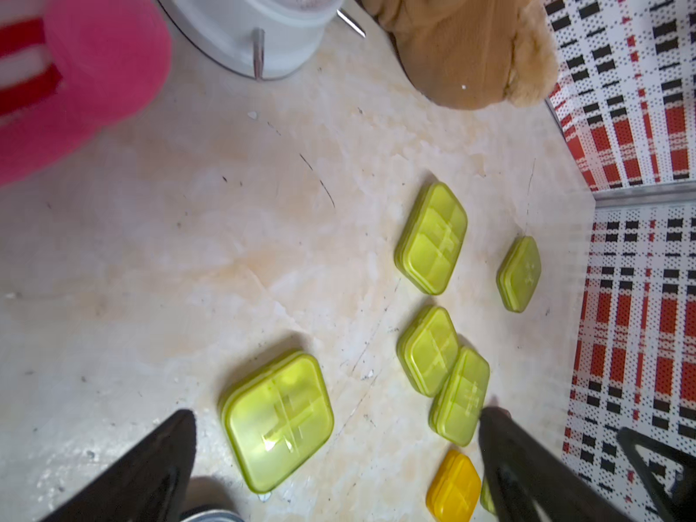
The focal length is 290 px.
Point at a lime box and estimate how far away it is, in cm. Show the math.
Location: (278, 419)
Opposite edges: (231, 443), (329, 401)
Size in pixels = sqrt((329 - 231)^2 + (443 - 401)^2) = 107 px
True size: about 7.2 cm
Distance from the camera = focal length * true size / size in pixels = 290 * 7.2 / 107 = 19.5 cm
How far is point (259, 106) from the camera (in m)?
0.200
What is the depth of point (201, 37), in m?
0.168
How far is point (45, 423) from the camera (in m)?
0.142
